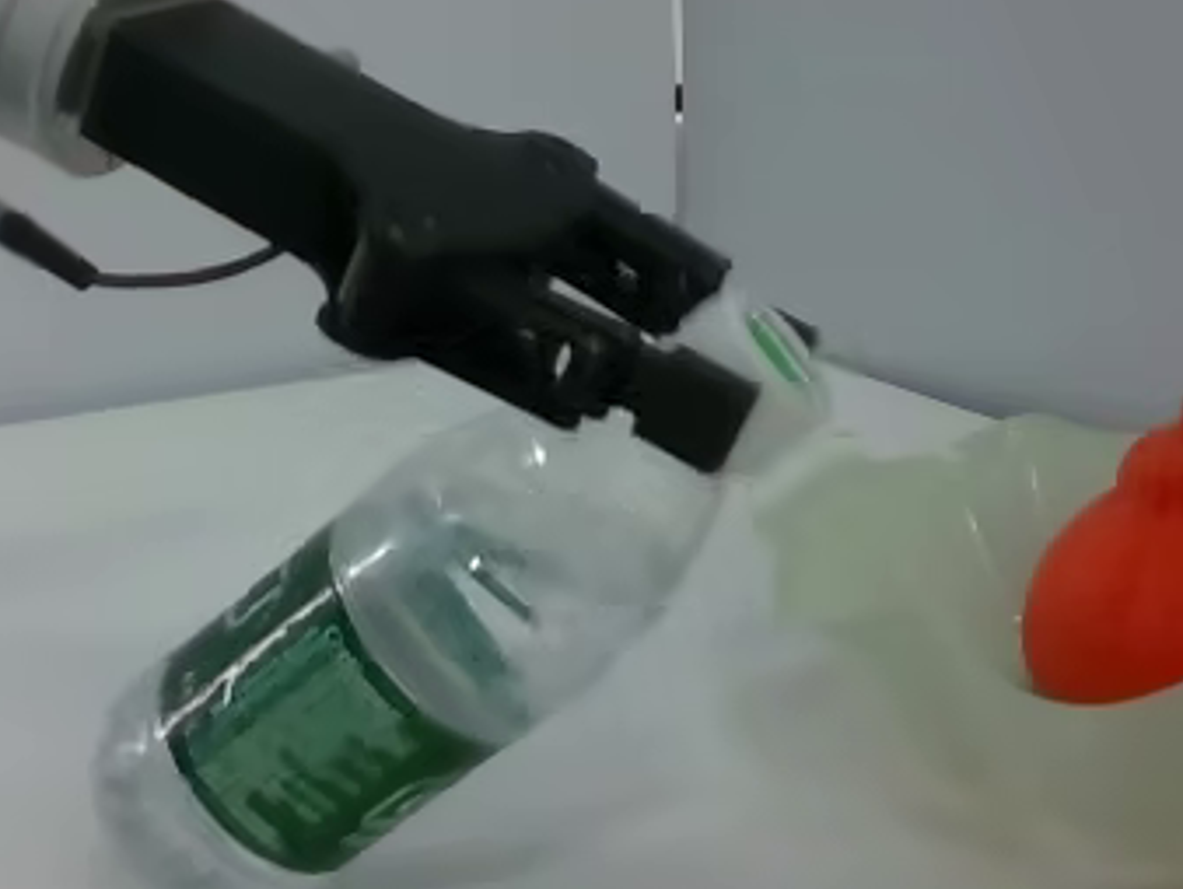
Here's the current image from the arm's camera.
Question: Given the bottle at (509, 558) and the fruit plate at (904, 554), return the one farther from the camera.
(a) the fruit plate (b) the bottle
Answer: a

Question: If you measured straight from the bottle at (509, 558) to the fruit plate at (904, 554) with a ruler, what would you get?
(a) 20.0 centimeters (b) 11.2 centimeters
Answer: a

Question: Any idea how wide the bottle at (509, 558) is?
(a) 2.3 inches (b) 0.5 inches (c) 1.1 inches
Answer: a

